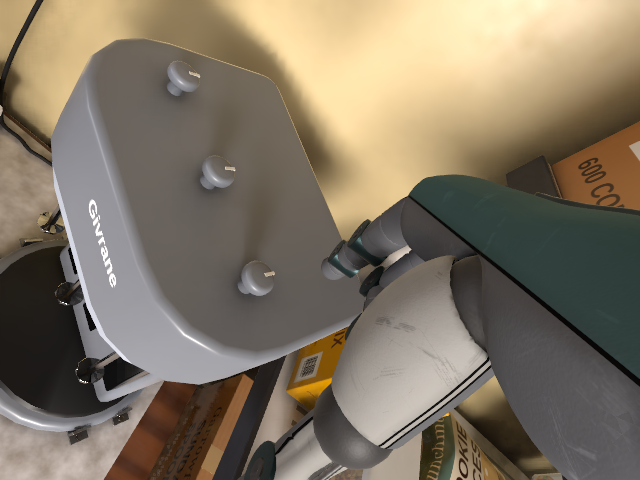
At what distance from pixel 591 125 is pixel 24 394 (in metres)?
0.810

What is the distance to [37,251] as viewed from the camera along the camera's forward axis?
1.997 feet

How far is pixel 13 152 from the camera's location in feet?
2.195

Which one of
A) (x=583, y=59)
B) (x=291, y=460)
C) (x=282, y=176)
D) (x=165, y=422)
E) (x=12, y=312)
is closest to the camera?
(x=291, y=460)

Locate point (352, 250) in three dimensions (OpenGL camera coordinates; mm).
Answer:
(15, -5, -177)

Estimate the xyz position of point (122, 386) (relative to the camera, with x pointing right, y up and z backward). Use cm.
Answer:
(-26.9, -20.0, -53.5)

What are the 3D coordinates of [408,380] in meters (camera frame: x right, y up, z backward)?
(0.019, -0.030, -0.083)

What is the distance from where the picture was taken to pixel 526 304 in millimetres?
64

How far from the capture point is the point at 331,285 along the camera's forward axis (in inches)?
14.79

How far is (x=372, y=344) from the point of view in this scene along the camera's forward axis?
0.088 metres

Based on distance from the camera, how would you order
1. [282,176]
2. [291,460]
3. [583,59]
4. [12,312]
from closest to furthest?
[291,460]
[282,176]
[583,59]
[12,312]

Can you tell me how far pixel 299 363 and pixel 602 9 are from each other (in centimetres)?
58.6

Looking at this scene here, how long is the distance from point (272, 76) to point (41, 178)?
0.457 meters

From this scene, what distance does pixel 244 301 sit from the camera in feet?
0.965

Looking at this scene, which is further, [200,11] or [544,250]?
[200,11]

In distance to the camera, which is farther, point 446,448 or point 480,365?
point 446,448

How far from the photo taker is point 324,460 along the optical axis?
0.101m

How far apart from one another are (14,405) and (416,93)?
66.8cm

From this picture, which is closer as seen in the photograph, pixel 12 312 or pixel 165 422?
pixel 12 312

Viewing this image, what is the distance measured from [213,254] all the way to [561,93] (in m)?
0.451

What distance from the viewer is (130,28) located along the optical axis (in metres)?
0.558

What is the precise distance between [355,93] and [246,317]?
369mm

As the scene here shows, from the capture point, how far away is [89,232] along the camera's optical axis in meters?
0.286
